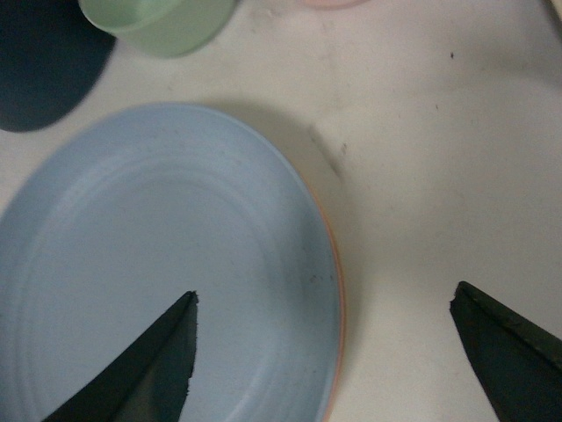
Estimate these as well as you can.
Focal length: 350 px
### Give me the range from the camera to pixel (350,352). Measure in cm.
17.1 cm

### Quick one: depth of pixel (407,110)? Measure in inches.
7.5 in

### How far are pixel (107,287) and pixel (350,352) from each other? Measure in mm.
158 mm

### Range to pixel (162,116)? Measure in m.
0.217 m

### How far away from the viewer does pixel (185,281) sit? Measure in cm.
20.6 cm

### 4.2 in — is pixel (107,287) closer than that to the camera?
no

